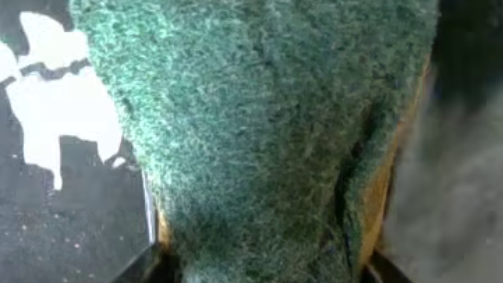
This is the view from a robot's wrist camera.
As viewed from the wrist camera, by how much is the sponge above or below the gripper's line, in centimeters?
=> 5.2 up
